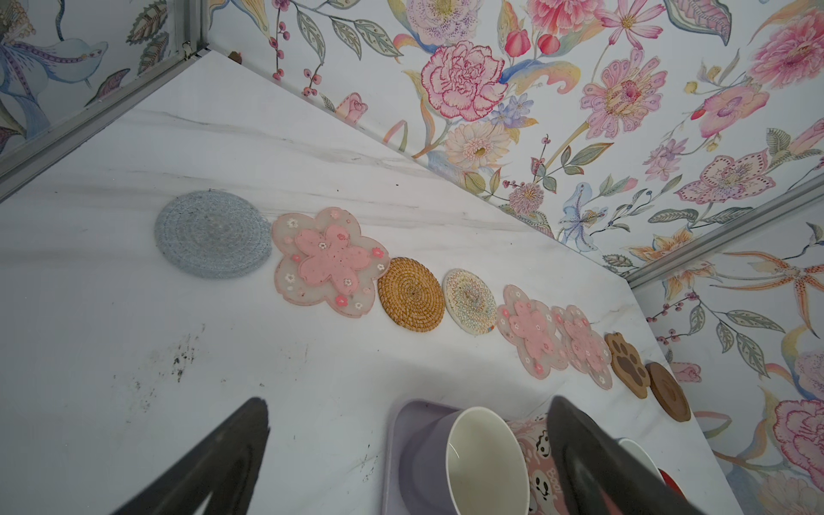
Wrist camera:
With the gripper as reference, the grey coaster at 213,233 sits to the left.
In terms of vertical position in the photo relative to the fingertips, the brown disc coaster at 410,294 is further up.
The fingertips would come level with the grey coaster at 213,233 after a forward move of 227 mm.
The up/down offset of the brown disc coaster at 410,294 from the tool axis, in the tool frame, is 144 mm down.
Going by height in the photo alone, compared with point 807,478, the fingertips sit higher.
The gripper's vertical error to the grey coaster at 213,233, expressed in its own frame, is 36 mm down.
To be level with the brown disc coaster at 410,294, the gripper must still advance 274 mm.
